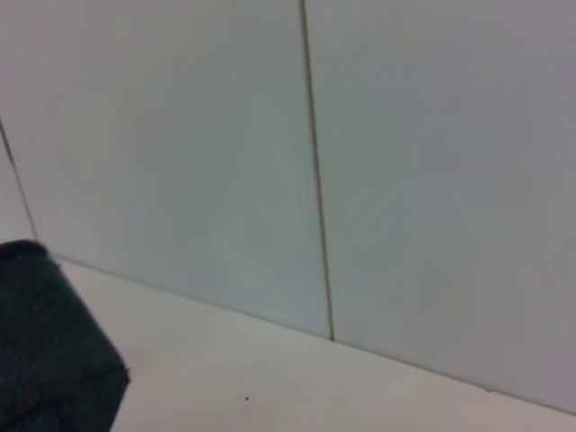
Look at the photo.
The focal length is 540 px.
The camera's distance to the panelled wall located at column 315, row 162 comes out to 34 cm.
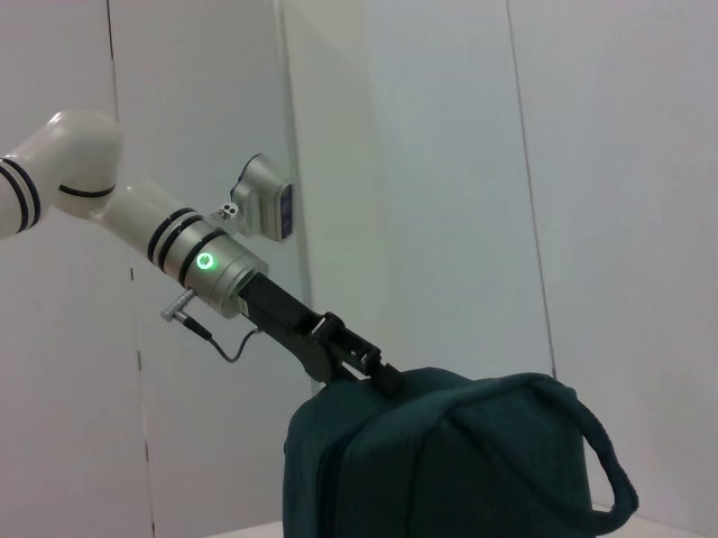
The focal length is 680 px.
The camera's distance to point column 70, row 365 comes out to 134 cm.
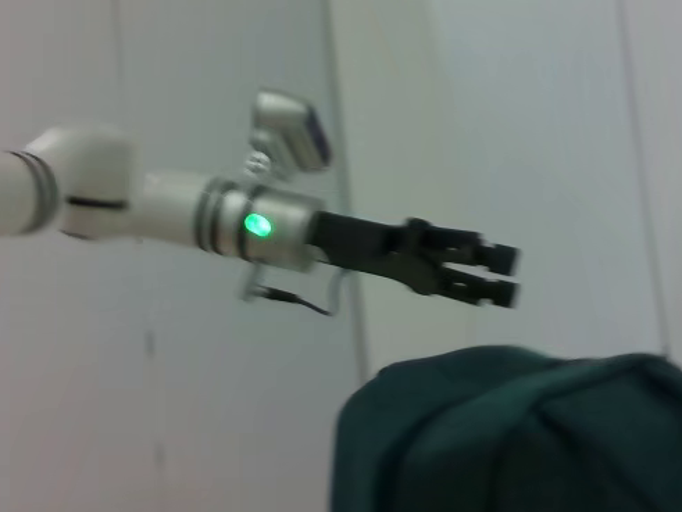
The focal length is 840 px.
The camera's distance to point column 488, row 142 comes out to 100 cm.
